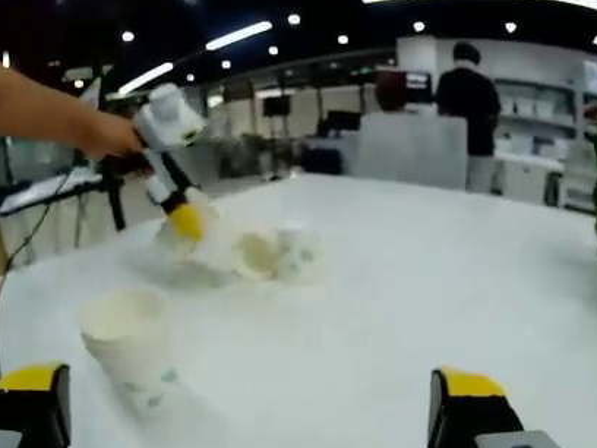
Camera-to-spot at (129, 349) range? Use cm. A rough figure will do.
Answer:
17cm
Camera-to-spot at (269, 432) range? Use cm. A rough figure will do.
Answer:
20cm
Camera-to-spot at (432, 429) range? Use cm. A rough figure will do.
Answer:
8cm
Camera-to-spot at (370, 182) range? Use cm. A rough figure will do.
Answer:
114cm
